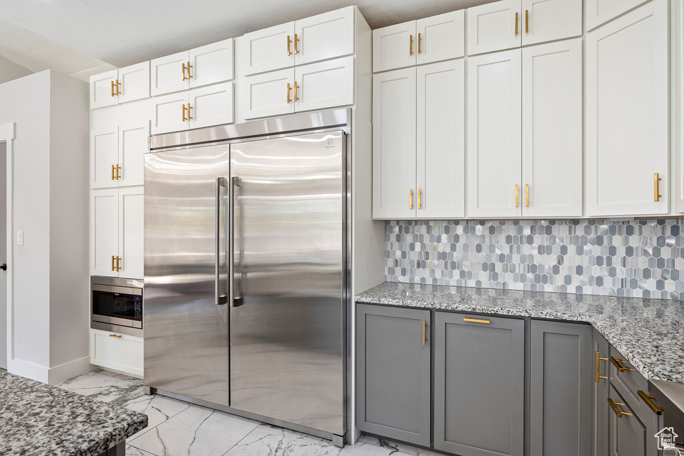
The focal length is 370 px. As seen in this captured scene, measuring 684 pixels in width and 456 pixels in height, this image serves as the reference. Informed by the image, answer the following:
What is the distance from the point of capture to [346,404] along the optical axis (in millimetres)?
2145

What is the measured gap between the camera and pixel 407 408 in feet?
6.81

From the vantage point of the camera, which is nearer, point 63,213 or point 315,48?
point 315,48

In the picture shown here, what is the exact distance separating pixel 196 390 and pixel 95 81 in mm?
2683

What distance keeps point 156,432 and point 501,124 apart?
280 centimetres

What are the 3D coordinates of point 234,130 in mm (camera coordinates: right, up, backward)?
(-711, 649, -2451)

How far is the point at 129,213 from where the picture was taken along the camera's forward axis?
3020 mm

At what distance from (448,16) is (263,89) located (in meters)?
1.24

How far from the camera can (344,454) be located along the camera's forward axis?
2078 mm

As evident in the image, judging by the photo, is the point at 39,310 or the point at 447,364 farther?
the point at 39,310

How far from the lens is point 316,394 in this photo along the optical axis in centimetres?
218

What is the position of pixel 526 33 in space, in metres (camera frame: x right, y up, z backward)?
(1.03, 1.09, -2.06)

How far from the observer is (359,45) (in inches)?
88.0

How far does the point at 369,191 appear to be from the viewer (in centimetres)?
242

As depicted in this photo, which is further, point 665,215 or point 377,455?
point 377,455

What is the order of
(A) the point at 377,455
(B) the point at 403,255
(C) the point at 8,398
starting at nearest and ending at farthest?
1. (C) the point at 8,398
2. (A) the point at 377,455
3. (B) the point at 403,255

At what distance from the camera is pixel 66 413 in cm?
79

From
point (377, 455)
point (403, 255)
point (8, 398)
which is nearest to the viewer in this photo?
point (8, 398)

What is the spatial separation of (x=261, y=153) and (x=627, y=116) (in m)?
1.96

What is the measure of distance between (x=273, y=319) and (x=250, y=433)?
722 mm

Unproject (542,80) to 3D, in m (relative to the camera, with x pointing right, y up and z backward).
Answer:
(1.11, 0.81, -2.04)

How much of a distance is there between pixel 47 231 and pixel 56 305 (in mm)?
611

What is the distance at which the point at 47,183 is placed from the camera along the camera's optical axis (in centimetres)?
299
